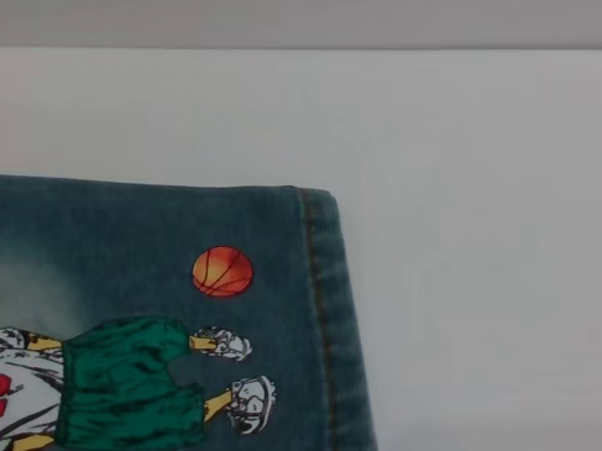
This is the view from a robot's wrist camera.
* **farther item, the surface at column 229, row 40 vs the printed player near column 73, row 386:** the surface at column 229, row 40
